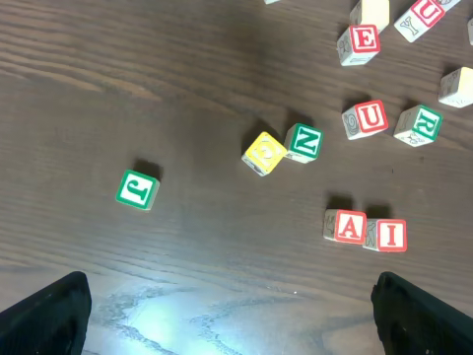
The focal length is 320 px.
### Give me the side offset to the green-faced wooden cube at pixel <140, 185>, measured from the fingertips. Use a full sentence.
Compared with the fingertips, the green-faced wooden cube at pixel <140, 185> sits off to the side by 3.2 in to the left.

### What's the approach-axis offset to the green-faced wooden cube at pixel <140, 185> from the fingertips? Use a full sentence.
The approach-axis offset between the TCP and the green-faced wooden cube at pixel <140, 185> is 7.3 in.

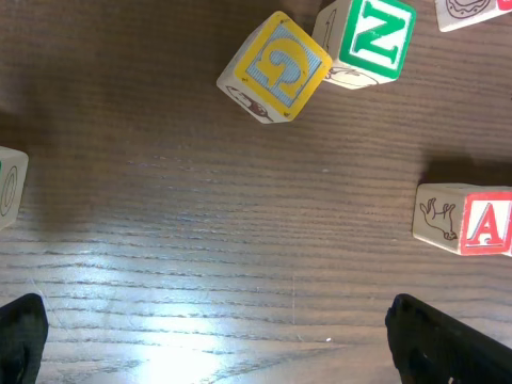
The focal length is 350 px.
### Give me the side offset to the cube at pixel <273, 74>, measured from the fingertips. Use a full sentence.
Compared with the fingertips, the cube at pixel <273, 74> sits off to the side by 0.9 in to the right.

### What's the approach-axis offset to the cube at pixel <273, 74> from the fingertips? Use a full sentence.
The approach-axis offset between the TCP and the cube at pixel <273, 74> is 2.6 in.

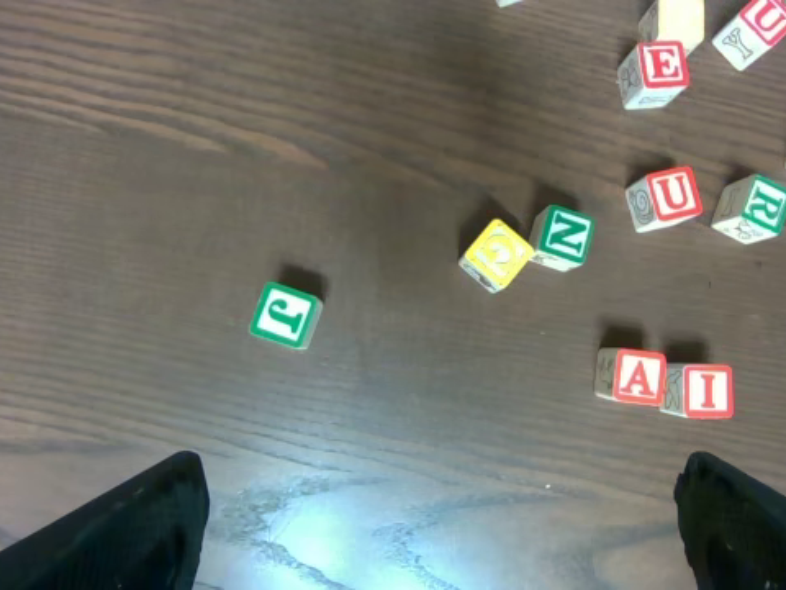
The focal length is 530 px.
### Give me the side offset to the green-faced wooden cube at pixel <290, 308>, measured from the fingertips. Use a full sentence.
Compared with the fingertips, the green-faced wooden cube at pixel <290, 308> sits off to the side by 3.2 in to the left.

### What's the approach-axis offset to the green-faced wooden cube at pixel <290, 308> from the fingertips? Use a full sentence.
The approach-axis offset between the TCP and the green-faced wooden cube at pixel <290, 308> is 7.3 in.

